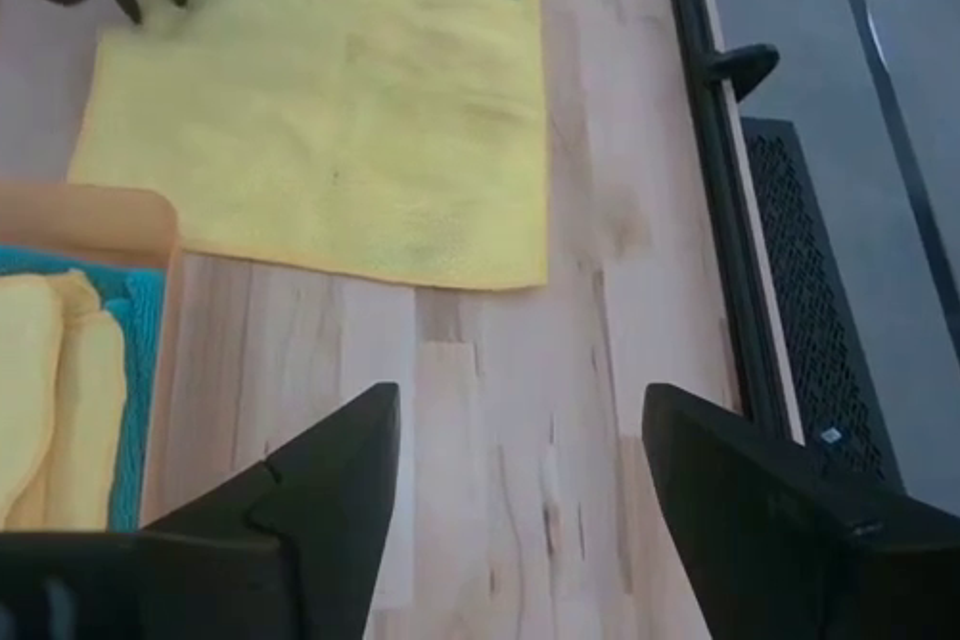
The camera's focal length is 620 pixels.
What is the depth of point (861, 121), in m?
1.868
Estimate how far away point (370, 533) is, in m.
0.085
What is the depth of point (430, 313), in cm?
39.0
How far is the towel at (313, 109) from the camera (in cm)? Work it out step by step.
Actual size: about 30.1 cm
Edges: (92, 92), (545, 127)
Apparent size = sqrt((545 - 92)^2 + (127 - 92)^2) = 454 px
Distance from the camera = focal length * actual size / apparent size = 620 * 30.1 / 454 = 41.1 cm
